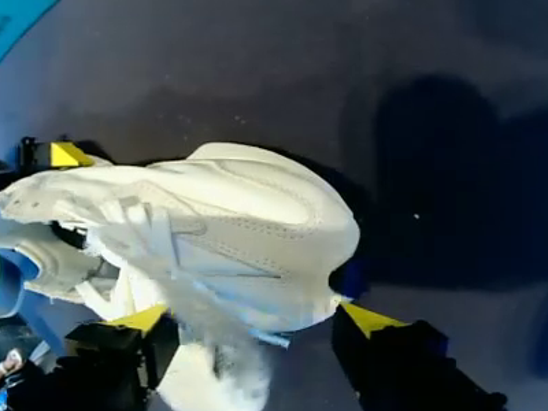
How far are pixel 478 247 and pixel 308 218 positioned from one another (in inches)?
4.15

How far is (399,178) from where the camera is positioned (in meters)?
0.145

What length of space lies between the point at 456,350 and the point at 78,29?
0.445 metres

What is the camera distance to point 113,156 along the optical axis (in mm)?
223

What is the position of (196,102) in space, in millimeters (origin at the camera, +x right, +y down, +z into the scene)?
(-51, -69, 180)

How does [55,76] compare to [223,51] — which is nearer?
[223,51]

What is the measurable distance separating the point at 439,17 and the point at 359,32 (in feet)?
0.159

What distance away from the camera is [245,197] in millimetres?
127

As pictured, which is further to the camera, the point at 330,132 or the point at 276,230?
the point at 330,132

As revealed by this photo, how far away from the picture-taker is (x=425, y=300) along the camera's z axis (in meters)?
0.153

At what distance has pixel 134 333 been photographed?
0.243 feet

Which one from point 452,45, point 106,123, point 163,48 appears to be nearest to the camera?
point 452,45

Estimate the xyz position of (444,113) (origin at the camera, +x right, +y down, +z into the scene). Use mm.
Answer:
(91, -48, 128)

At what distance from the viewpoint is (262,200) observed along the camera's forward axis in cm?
12.6

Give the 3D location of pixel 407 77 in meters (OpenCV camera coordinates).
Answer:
(0.072, -0.067, 0.131)

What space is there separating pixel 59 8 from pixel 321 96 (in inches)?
14.13

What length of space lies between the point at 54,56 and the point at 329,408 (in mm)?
474

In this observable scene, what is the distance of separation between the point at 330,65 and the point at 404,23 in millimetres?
50

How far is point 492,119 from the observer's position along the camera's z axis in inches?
4.62

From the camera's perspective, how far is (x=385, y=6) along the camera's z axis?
4.85 inches

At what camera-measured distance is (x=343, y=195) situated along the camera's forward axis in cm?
15.9

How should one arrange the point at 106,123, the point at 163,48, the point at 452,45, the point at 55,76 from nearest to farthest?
1. the point at 452,45
2. the point at 163,48
3. the point at 106,123
4. the point at 55,76

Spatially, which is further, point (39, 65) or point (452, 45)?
point (39, 65)
